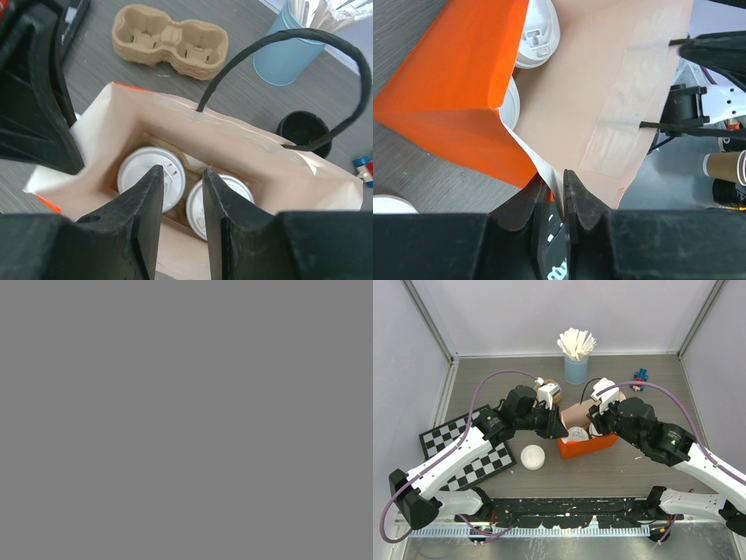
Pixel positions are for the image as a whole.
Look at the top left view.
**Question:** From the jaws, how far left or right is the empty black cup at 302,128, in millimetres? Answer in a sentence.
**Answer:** The off-center distance of the empty black cup at 302,128 from the gripper centerline is 205mm right.

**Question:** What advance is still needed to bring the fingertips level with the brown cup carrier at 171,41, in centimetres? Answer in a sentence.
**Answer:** For the fingertips to be even with the brown cup carrier at 171,41, the arm must advance 35.5cm.

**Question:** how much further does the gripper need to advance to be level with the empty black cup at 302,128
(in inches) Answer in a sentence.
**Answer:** Ignoring sideways offset, the empty black cup at 302,128 is ahead of the fingertips along the gripper's pointing direction by 8.6in.

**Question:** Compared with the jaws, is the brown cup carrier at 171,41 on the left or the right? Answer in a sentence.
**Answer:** The lateral correction needed for the brown cup carrier at 171,41 is to the left.

